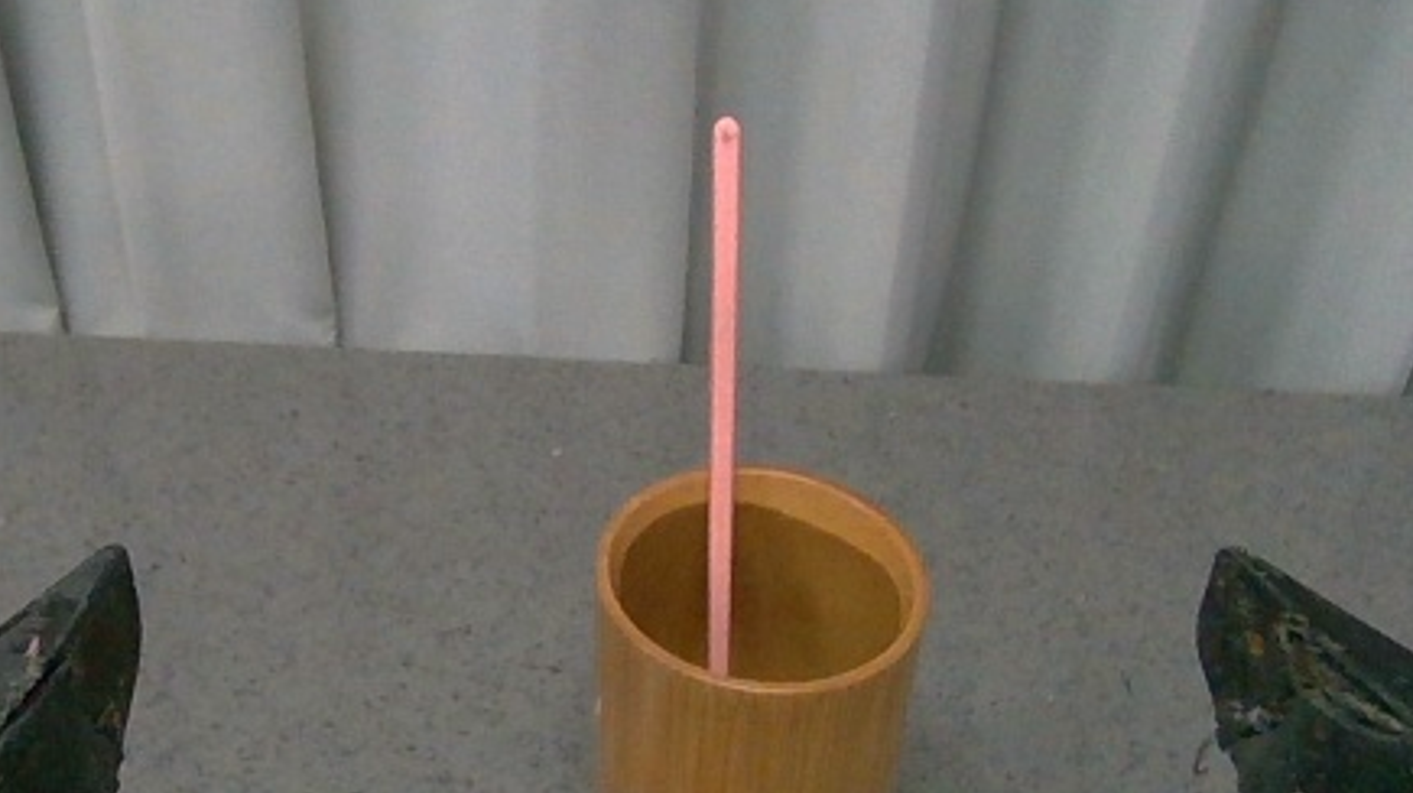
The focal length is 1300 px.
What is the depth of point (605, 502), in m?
0.546
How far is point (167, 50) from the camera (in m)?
0.565
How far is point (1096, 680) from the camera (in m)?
0.461
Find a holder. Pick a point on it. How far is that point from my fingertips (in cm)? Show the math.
Where the fingertips would meet: at (638, 582), depth ≈ 10.0 cm
Holder: at (761, 745), depth ≈ 30.2 cm
Forward = object depth - fingertip depth = 30.2 - 10.0 = 20.2 cm
Right of the fingertips ≈ 4.5 cm
Down from the fingertips ≈ 8.4 cm
Straight-line distance = √(forward² + right² + down²) = √(20.2² + 4.5² + 8.4²) = 22.3 cm
